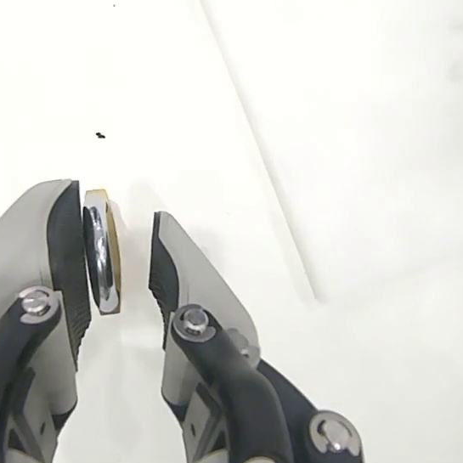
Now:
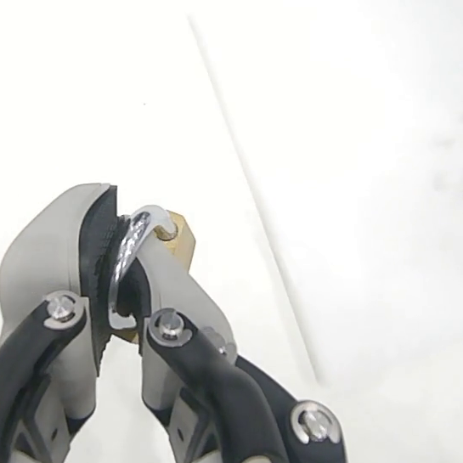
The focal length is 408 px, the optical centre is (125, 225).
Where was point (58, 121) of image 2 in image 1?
[17, 33]
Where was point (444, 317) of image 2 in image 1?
[461, 224]
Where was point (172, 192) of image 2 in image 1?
[148, 102]
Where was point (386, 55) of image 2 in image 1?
out of view
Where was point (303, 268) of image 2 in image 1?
[298, 177]
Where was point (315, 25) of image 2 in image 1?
out of view
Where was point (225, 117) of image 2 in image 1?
[204, 12]
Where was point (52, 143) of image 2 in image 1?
[12, 57]
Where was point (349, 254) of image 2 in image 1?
[351, 159]
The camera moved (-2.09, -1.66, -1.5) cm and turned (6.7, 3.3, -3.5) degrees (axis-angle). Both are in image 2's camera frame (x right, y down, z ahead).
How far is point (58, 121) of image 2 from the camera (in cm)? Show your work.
In image 1: (17, 33)
Lens distortion: small
Without the rotation = (17, 33) rotated by (-6.7, -3.3, 3.5) degrees = (7, 79)
Shift in x = 7 - 58 = -51 px
Pixels from centre = 7 - 125 = -118 px
Depth = (focal length * move right - pixels from centre * move ahead) / shift = (408 * (-2.09) - (-118) * (-1.5)) / (-51) = (-852.72 - 177) / (-51) = -1029.72 / (-51) = 20.2 cm
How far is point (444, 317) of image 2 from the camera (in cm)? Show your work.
In image 1: (461, 224)
Lens distortion: too large to triangulate
Depth by eye ≈ 19.6 cm
